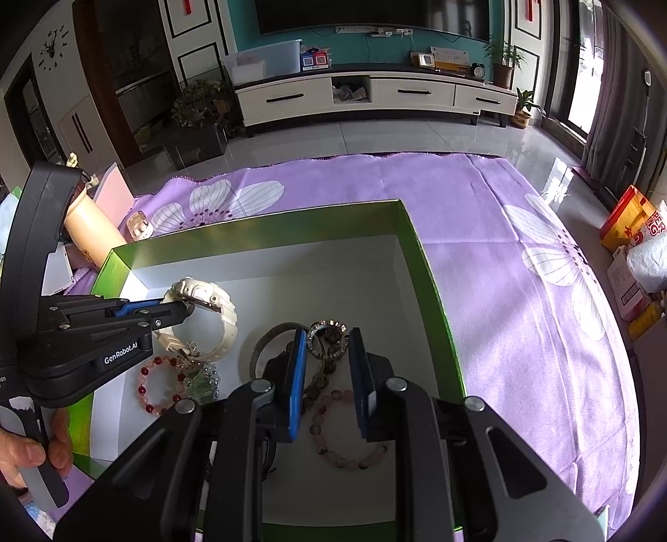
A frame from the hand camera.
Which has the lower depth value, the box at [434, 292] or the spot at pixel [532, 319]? the box at [434, 292]
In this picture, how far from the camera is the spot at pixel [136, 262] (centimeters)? around 20.5 cm
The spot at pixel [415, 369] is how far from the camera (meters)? around 0.170 m
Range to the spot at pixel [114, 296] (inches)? around 7.3 in
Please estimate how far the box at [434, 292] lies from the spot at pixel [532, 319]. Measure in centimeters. around 14.4 cm
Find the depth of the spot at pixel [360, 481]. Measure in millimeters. around 125 mm
